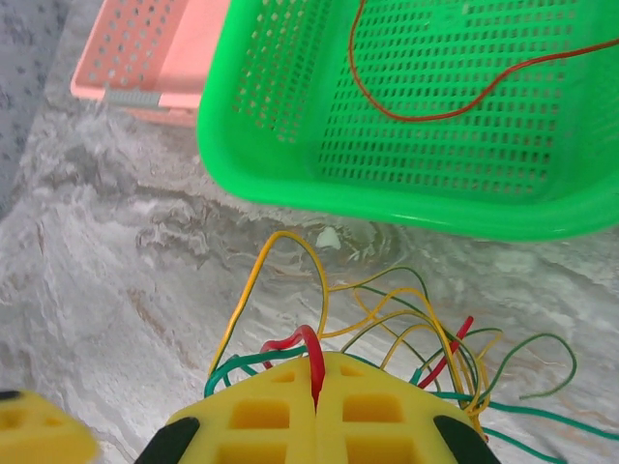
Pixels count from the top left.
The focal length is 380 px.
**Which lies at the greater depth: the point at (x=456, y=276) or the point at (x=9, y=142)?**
The point at (x=9, y=142)

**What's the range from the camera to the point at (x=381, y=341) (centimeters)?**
26.6 cm

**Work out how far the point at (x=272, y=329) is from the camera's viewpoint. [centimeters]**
30.7 cm

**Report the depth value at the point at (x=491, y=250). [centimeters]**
24.9 cm

